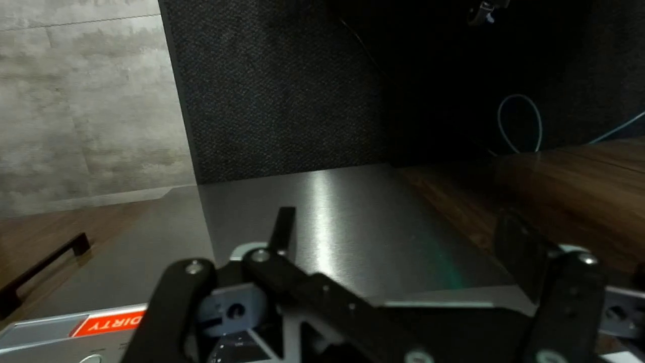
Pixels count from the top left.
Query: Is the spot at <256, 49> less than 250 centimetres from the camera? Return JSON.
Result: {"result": true}
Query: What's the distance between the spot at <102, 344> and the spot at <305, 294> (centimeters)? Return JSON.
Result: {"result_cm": 39.1}
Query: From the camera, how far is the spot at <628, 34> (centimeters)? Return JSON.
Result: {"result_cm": 103.3}
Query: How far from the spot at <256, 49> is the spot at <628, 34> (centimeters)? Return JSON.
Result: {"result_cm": 104.0}
